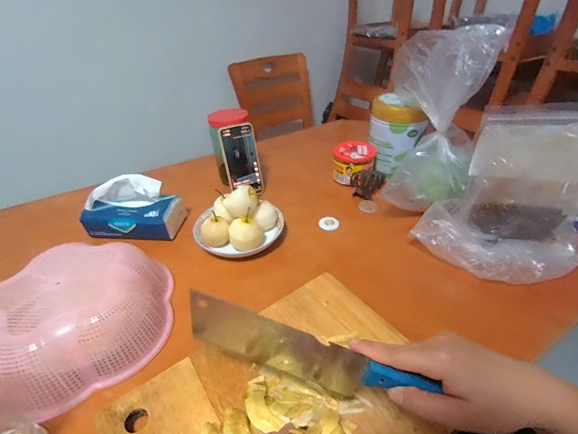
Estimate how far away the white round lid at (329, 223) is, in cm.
65.3
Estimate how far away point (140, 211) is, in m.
0.592
